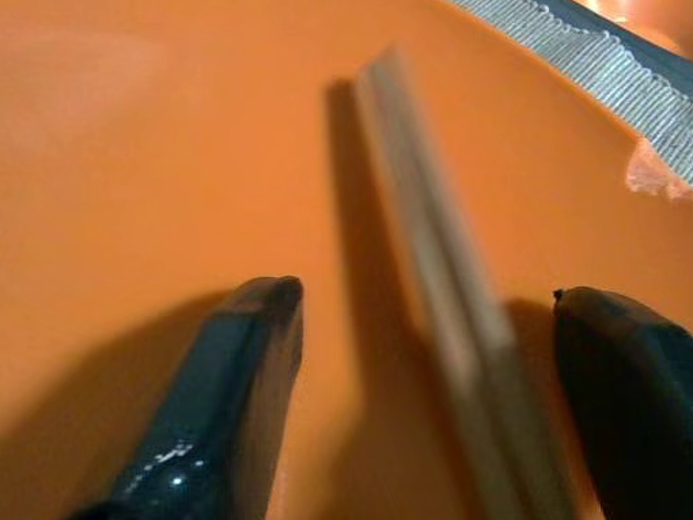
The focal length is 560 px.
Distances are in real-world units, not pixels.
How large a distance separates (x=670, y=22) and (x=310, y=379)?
0.549 meters

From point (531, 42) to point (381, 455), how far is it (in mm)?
134

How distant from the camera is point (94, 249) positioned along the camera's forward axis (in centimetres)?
11.2

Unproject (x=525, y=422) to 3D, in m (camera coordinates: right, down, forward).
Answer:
(0.030, 0.027, 0.090)

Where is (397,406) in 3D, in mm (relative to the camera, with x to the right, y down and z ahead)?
(9, 26, 96)

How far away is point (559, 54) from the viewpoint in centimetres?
16.1

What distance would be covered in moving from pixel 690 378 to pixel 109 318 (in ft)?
0.311

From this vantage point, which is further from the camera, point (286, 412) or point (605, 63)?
point (605, 63)

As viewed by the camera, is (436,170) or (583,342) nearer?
(583,342)

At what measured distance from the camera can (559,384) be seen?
0.317 ft

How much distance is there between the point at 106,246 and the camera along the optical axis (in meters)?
0.112

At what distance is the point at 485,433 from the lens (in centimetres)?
8.9

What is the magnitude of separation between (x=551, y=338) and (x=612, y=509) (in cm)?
3.3

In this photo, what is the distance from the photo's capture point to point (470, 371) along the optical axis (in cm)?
9.6

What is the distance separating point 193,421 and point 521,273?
0.072m

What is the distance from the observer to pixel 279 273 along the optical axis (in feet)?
0.374

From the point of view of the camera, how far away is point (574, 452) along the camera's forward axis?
8.9cm

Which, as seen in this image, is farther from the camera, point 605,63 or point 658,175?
point 605,63

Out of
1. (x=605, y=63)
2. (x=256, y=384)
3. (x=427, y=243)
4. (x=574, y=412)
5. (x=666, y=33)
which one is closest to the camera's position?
(x=256, y=384)

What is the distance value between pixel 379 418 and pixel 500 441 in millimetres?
21

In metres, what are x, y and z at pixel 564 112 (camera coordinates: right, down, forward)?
(0.053, -0.036, 0.129)

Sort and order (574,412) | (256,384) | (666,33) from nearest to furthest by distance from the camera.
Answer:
(256,384), (574,412), (666,33)

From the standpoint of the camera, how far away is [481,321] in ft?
0.330
